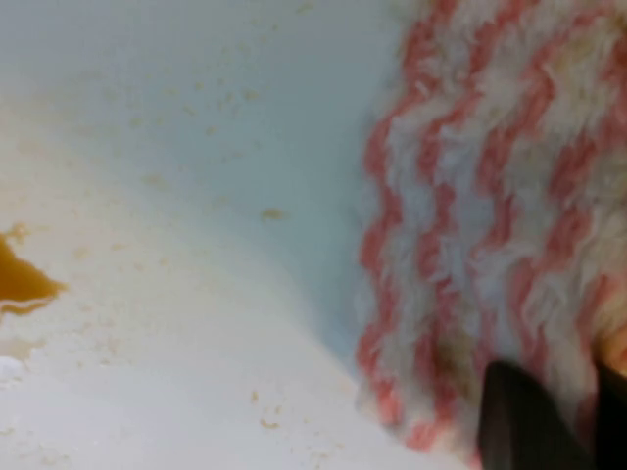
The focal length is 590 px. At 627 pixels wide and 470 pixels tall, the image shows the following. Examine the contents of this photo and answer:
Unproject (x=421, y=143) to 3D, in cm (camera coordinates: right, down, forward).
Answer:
(2.5, -2.1, 12.9)

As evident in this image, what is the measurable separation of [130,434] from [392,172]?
103mm

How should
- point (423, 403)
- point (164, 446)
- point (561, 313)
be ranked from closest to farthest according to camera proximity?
point (561, 313), point (423, 403), point (164, 446)

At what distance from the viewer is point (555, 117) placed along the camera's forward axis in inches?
4.72

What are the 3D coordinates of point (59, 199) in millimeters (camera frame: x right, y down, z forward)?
(-62, -11, 150)

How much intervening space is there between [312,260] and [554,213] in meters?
0.056

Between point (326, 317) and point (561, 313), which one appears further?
point (326, 317)

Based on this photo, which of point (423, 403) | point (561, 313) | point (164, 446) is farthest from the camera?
point (164, 446)

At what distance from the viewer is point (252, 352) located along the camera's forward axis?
155 millimetres

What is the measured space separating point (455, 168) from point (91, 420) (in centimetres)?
11.9

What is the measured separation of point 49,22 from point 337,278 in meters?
0.091

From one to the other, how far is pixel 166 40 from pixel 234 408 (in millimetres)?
97

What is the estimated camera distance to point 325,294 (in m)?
0.147

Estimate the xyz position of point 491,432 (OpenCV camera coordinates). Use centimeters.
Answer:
(3.3, 3.4, 10.6)

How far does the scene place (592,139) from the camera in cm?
11.9

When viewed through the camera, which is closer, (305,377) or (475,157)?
(475,157)

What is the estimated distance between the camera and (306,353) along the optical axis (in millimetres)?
152

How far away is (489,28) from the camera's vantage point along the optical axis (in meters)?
0.124

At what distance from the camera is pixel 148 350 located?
158 millimetres

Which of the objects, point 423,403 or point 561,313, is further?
point 423,403

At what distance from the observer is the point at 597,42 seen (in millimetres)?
119

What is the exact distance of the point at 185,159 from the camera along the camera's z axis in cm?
14.3

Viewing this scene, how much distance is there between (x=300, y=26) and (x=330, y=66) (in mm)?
11
